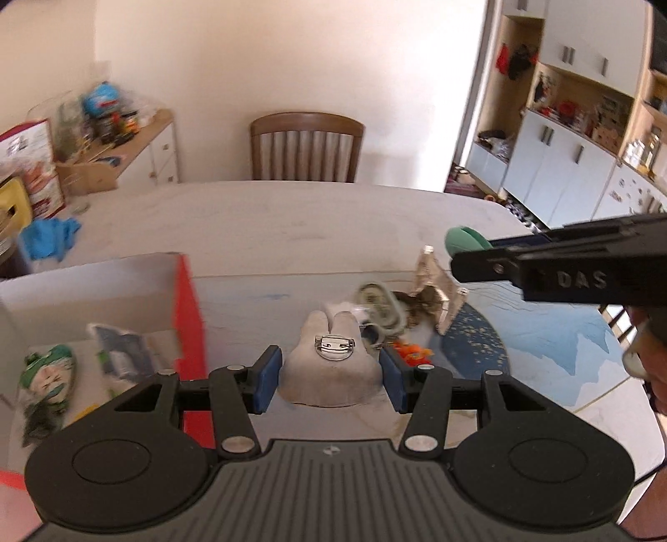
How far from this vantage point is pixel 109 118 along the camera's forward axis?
2.440ft

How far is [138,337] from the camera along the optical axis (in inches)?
11.36

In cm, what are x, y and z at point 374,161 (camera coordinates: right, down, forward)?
(20.1, -53.0, 135.0)

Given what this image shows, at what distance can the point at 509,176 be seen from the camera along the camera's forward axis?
2.318m

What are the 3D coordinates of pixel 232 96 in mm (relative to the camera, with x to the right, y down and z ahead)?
(-381, -708, 1025)

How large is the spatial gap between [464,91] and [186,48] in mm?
1195

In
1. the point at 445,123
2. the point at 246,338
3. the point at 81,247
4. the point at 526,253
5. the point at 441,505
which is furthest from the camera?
the point at 445,123

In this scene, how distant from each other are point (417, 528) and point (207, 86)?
4.308ft

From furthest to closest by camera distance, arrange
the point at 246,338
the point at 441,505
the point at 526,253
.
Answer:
1. the point at 246,338
2. the point at 526,253
3. the point at 441,505

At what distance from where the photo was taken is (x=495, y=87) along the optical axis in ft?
7.630

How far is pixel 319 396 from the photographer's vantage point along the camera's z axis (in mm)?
122

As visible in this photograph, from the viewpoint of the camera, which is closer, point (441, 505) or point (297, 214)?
point (441, 505)

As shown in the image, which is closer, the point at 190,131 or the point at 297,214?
the point at 297,214

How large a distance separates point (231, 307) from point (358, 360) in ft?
0.936

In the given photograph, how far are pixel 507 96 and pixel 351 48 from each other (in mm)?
2366

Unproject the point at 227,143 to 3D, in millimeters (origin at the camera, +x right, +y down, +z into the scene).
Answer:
(-425, -554, 1154)

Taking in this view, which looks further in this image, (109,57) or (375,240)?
(109,57)

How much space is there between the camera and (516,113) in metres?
2.308

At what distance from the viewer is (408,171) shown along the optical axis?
4.650ft

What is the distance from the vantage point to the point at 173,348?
315 millimetres

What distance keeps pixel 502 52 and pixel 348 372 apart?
10.974ft

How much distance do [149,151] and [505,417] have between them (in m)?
1.062

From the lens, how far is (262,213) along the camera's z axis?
548 millimetres
